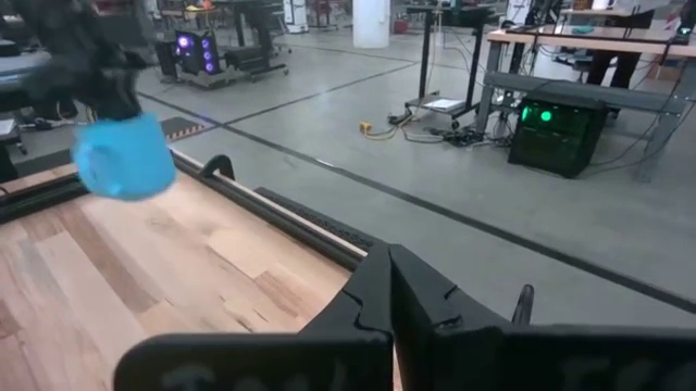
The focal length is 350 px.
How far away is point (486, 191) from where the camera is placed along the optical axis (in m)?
2.27

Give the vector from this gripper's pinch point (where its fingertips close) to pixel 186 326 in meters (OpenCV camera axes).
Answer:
(-0.199, 0.132, 0.298)

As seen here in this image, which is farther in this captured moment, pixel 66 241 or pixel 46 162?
pixel 46 162

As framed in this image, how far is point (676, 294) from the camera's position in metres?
1.52

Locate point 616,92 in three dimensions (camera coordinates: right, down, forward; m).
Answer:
(1.697, -0.663, 2.217)

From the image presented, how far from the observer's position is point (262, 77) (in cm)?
480.6

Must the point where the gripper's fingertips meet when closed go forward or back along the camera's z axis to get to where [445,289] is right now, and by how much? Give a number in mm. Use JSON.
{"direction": "back", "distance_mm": 35}

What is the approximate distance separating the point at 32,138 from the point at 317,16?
448.0cm

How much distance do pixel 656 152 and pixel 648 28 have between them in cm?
81.1

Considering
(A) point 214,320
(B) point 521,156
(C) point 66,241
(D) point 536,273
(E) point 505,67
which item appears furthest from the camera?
(E) point 505,67

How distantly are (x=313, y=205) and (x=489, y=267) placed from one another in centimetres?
104.9

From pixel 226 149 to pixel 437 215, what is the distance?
71.14 inches

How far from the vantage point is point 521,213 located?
205.1 centimetres

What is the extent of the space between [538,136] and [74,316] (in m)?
2.69

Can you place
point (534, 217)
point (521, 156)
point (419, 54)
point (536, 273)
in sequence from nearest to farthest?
point (536, 273) < point (534, 217) < point (521, 156) < point (419, 54)

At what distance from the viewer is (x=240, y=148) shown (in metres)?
2.89

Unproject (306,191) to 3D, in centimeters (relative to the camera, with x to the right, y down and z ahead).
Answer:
(-27.8, -3.5, 230.0)

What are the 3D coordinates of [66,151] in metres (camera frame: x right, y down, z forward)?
(-2.343, -0.379, 2.899)

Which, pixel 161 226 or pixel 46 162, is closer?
pixel 161 226

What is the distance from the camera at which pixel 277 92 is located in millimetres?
4210

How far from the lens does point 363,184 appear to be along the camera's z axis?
2.37 metres

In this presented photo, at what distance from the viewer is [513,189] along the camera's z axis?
2.29 meters

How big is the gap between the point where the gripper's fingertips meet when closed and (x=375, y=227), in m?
1.86

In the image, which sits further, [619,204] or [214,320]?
[619,204]

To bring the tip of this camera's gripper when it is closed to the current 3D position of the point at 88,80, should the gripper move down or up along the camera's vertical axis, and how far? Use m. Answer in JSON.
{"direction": "up", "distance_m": 0.141}

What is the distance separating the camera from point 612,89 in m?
2.24
